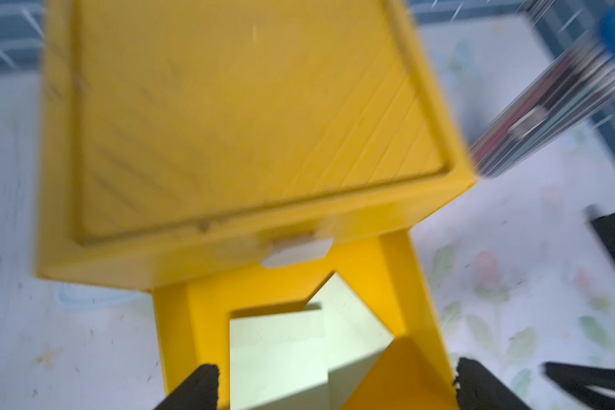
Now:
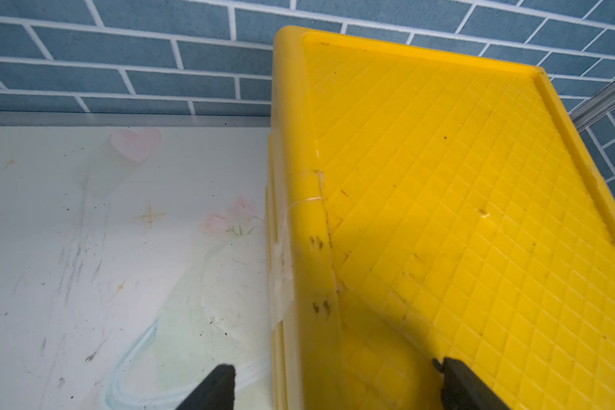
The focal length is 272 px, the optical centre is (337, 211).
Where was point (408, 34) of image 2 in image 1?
out of view
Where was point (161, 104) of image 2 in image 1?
hidden
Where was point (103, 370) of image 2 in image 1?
hidden
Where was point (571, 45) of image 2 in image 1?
out of view
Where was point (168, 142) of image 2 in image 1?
hidden
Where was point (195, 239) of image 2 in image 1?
hidden
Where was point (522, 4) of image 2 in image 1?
out of view
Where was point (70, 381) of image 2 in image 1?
[27, 283]
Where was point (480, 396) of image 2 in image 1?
on the gripper
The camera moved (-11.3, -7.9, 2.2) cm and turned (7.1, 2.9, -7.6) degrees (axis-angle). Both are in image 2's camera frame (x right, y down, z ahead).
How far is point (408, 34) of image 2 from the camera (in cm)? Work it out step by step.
In image 1: out of view, so can't triangulate
Estimated depth ≈ 34.6 cm
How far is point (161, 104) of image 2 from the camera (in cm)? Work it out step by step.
In image 1: hidden, so can't triangulate
Estimated depth ≈ 36.1 cm
